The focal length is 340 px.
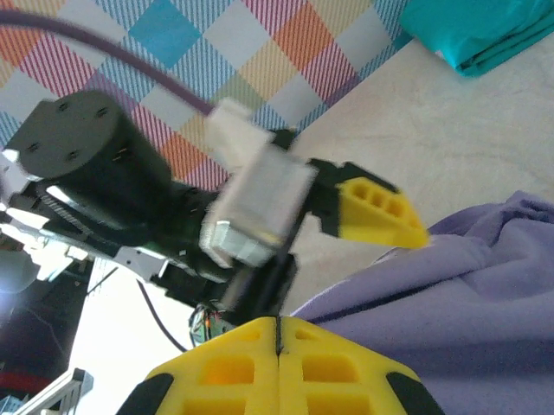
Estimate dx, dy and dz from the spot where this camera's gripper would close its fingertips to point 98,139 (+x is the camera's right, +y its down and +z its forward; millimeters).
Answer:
(-85, -68, 69)

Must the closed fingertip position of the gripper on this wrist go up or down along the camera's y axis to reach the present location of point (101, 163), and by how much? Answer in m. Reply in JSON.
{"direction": "up", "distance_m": 0.057}

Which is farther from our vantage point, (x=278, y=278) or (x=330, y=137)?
(x=330, y=137)

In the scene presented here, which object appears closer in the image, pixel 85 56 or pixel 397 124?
pixel 397 124

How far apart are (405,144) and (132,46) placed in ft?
1.56

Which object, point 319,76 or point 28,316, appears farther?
point 28,316

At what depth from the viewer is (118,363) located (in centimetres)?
69.5

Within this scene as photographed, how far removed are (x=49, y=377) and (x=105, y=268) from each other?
2.20 m

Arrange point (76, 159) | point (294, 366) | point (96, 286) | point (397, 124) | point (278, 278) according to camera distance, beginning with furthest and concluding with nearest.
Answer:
point (96, 286)
point (397, 124)
point (278, 278)
point (76, 159)
point (294, 366)

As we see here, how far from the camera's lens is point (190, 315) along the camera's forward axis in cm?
61.9

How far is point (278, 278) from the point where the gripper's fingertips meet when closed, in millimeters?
114

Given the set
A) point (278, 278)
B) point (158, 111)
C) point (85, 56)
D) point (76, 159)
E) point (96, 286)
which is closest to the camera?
point (76, 159)

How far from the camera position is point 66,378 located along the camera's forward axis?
0.75 m

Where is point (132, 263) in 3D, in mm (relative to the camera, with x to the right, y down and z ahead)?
(-183, 71, 442)

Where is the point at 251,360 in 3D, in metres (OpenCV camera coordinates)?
(-0.004, 0.031, 0.070)

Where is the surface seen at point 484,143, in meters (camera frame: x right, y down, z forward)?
(0.259, -0.080, 0.413)

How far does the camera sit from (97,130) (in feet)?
0.54

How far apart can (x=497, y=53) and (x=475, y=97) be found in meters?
0.06

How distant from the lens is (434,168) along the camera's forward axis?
44.1 cm

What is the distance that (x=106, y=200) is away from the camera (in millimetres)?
176

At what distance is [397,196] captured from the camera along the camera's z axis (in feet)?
0.71

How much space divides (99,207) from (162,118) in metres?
0.53

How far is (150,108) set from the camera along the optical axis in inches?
25.44

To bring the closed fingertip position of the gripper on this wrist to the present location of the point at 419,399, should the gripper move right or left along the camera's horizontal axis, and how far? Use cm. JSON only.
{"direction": "right", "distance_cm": 2.3}

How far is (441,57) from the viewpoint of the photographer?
1.630 ft

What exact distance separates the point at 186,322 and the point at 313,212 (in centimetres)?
46.7
